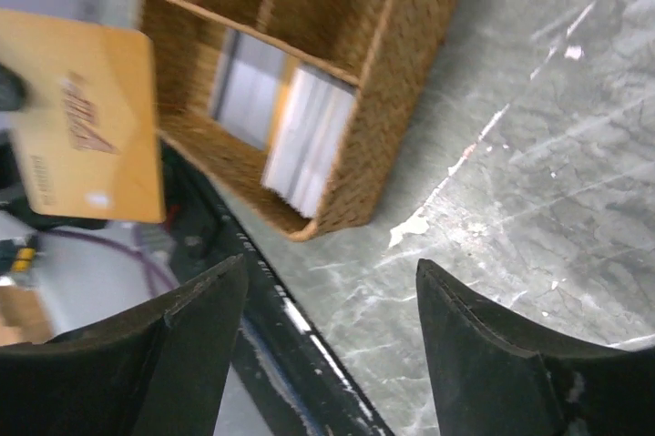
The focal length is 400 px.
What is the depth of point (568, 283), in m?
0.207
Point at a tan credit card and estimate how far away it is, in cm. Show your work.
Pixel: (86, 150)
Opposite edges: (11, 119), (155, 108)
Size in pixels = √((155 - 11)² + (119 - 108)²) = 144 px
Physical size ≈ 5.6 cm
Depth = focal length × physical size / size in pixels = 400 × 5.6 / 144 = 15.6 cm
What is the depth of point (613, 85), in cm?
18.6
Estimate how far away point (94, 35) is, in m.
0.145
